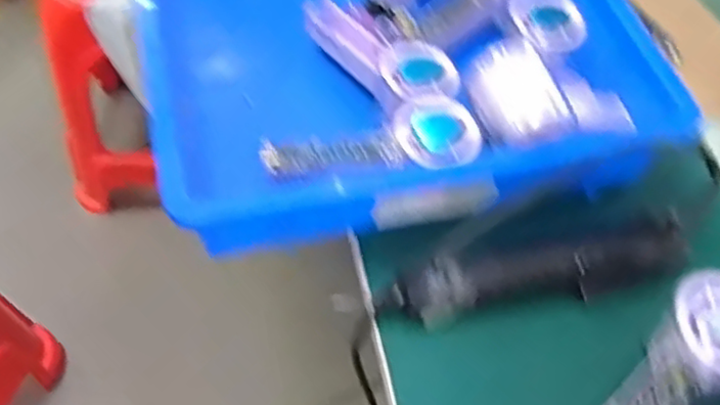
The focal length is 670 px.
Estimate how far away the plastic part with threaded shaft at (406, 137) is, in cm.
46.0
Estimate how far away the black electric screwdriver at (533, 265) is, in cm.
44.1
